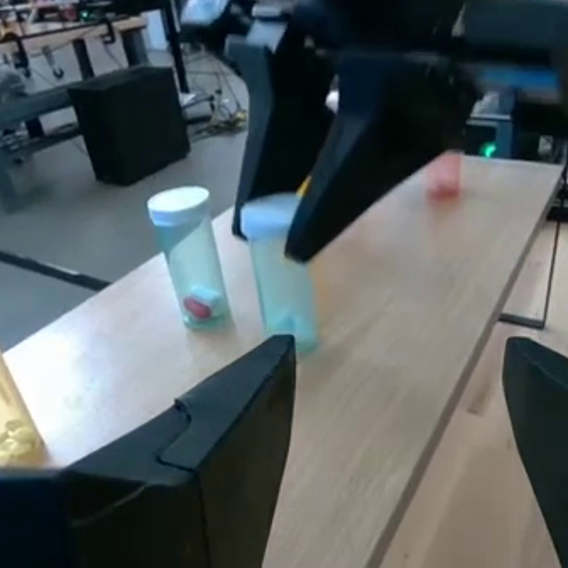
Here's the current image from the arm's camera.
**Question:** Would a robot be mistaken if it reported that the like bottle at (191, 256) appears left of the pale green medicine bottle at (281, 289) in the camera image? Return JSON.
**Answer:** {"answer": "no"}

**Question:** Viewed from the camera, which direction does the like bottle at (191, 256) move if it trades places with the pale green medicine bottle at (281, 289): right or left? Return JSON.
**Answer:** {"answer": "right"}

